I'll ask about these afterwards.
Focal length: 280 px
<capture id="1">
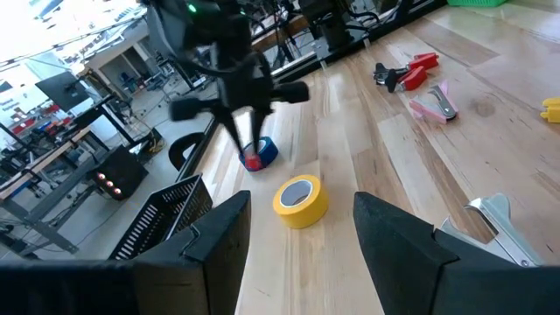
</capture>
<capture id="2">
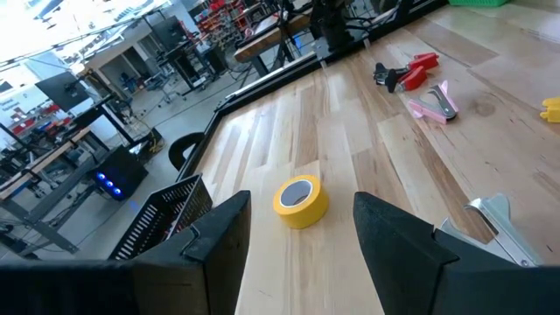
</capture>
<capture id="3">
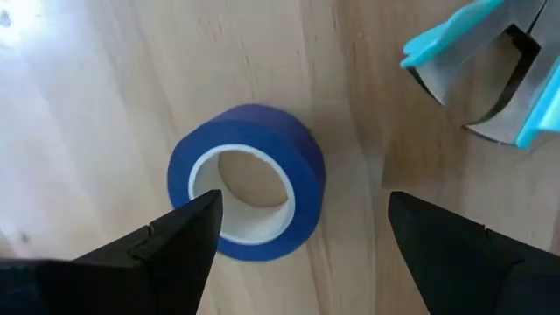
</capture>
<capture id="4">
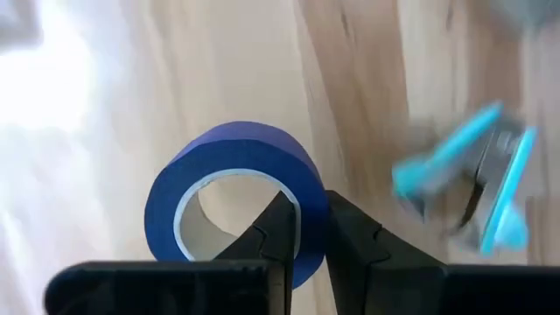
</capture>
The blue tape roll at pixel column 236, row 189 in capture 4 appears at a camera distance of 0.15 meters.
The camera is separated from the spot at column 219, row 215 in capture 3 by 0.10 meters.
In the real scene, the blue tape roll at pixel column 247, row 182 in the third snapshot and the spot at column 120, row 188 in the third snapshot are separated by 0.08 meters, point to point.
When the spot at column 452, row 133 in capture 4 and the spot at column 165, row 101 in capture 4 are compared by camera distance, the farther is the spot at column 165, row 101 in capture 4.
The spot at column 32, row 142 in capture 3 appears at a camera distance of 0.16 meters.
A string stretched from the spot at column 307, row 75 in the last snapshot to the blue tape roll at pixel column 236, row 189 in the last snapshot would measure 0.07 meters.
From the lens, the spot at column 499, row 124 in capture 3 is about 0.09 meters away.
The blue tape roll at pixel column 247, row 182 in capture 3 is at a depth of 0.14 meters.
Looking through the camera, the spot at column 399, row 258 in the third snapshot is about 0.13 meters away.
